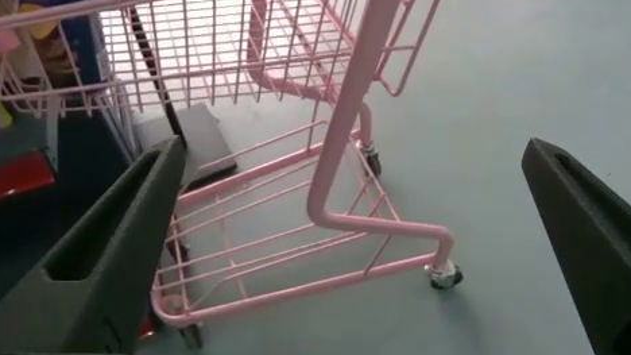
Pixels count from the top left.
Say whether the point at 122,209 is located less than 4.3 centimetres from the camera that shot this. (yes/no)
No.

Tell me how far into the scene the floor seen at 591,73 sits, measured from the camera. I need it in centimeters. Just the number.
153.2

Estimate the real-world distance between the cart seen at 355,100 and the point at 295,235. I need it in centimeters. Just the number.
64.0

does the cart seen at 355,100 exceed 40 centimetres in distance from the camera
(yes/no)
Yes.

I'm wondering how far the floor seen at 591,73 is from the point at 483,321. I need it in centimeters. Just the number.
105.5

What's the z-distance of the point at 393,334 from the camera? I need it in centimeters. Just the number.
97.2

